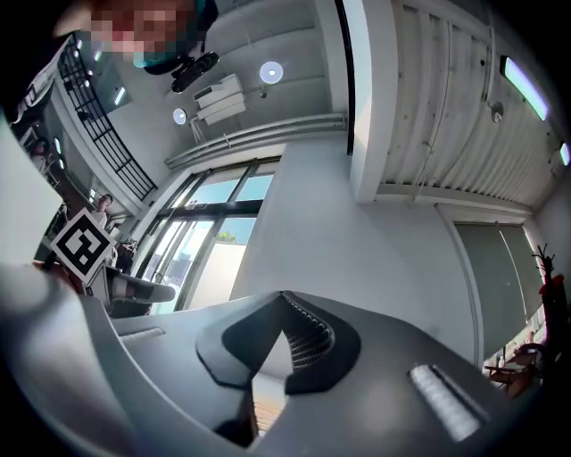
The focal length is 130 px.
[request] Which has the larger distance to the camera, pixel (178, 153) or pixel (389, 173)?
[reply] pixel (178, 153)
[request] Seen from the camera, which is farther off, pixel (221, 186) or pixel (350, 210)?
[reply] The farther one is pixel (221, 186).
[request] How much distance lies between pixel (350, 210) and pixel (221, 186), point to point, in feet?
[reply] Somewhere around 9.1 ft.
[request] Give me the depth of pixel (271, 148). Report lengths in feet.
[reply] Maybe 10.0 ft.
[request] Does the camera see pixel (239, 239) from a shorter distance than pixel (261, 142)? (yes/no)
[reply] Yes.
